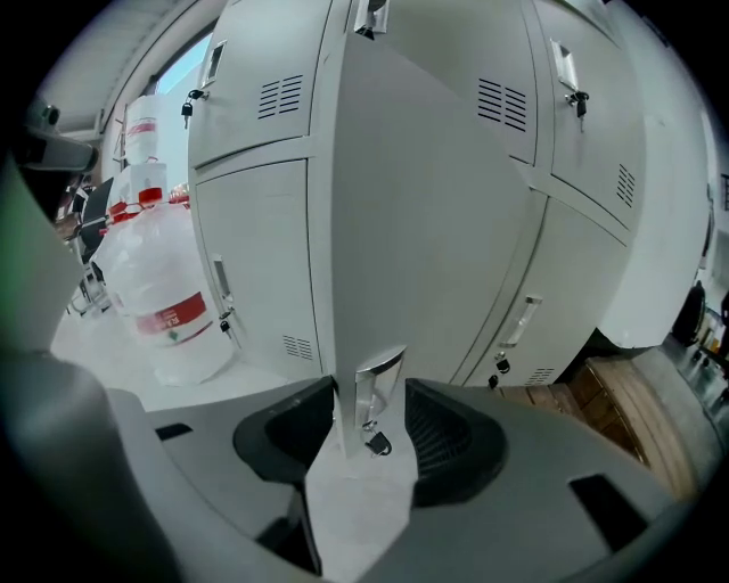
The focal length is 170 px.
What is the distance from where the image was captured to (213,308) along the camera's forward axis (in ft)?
1.181

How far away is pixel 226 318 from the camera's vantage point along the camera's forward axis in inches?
13.67

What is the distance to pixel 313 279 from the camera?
272mm

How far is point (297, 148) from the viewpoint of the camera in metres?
0.186

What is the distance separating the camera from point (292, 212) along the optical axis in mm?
229

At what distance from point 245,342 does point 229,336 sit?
0.150ft

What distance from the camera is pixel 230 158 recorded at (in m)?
0.196

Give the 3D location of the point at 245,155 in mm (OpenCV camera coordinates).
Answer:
(-190, -216, 193)

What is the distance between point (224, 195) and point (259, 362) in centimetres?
41.7

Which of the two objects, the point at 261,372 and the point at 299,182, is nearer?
the point at 299,182

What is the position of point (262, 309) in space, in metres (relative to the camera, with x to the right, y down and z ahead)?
(-0.214, 0.035, 0.323)

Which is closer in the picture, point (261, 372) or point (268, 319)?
point (268, 319)

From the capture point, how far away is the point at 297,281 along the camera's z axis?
28.1 cm

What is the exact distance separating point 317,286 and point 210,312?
343mm

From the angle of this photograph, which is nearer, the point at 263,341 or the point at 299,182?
the point at 299,182

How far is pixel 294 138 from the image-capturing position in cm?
17.9

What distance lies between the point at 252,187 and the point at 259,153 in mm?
54

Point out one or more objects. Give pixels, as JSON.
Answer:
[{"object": "handle", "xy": [378, 387]}]
